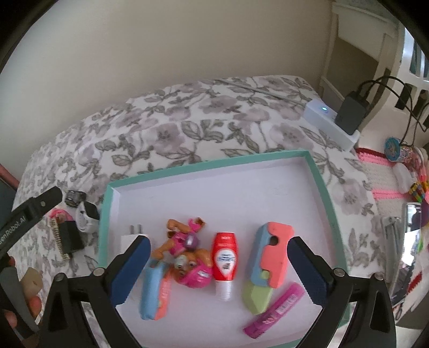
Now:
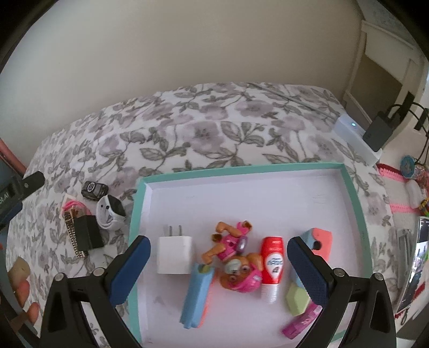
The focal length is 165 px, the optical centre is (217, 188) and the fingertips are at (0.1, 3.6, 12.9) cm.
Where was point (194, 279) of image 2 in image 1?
[146, 273]
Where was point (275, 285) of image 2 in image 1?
[227, 282]
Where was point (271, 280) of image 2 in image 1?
[223, 276]
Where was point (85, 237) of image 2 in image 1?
[68, 241]
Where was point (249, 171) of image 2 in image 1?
[204, 167]
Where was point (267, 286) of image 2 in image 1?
[220, 283]
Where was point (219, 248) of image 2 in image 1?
[169, 244]
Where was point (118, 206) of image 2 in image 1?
[94, 211]
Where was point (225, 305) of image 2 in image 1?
[183, 300]
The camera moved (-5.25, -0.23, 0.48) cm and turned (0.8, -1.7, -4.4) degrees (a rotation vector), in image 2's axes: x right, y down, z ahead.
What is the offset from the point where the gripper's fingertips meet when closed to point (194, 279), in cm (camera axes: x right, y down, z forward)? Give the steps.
In image 1: (146, 273)
Lens distortion: too large to triangulate
Depth ≈ 13.6 cm
Right of the camera ≈ -2.1 cm
Down from the camera ≈ 8.4 cm
From the fingertips = (right, down, depth) − fingertips = (-2.1, 8.4, 13.6) − (0.1, 3.6, 12.9) = (-2.2, 4.8, 0.7) cm
Would the fingertips close on that exact spot? no
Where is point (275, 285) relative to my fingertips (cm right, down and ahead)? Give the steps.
In image 1: (227, 282)
Lens distortion: too large to triangulate
Depth ≈ 14.1 cm
Right of the camera ≈ 5.9 cm
Down from the camera ≈ 10.0 cm
From the fingertips = (right, down, depth) − fingertips = (5.9, 10.0, 14.1) − (0.1, 3.6, 12.9) = (5.8, 6.4, 1.2) cm
Would the fingertips close on that exact spot? no
